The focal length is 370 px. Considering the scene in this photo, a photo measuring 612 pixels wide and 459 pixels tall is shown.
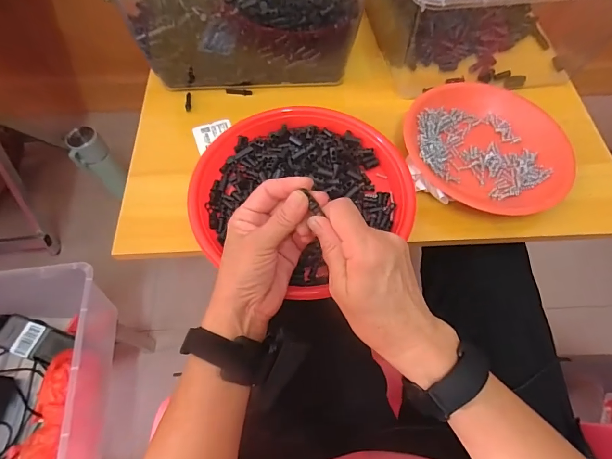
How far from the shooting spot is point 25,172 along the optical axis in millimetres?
1037

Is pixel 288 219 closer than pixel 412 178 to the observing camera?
Yes

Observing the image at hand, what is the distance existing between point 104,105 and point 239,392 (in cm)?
127.2

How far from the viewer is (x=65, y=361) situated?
0.523m

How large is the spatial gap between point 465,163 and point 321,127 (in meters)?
0.180

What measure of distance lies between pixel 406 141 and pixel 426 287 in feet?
0.698

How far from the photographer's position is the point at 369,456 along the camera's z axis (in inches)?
13.04

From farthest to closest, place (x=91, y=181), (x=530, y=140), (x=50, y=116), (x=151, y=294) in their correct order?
(x=50, y=116)
(x=91, y=181)
(x=151, y=294)
(x=530, y=140)

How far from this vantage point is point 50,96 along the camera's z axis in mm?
1217

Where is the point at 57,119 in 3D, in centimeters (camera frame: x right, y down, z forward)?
(-85.0, -37.7, 126.1)

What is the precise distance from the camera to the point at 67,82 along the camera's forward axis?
4.122 feet

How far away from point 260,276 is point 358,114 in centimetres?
36.8

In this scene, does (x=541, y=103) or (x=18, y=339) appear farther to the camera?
(x=18, y=339)

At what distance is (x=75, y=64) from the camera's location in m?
1.129

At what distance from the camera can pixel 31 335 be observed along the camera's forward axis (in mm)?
588

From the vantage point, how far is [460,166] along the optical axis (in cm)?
43.9

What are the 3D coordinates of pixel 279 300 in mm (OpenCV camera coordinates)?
(-22, 60, 314)

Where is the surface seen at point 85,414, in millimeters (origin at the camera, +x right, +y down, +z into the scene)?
(-299, 250, 498)

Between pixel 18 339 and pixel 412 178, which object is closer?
pixel 412 178

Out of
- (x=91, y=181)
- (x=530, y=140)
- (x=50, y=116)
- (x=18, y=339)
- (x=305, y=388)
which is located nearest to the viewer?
(x=305, y=388)

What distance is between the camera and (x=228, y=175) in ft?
1.427

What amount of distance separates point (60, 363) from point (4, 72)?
97.0 cm

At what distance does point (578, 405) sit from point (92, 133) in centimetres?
110.3
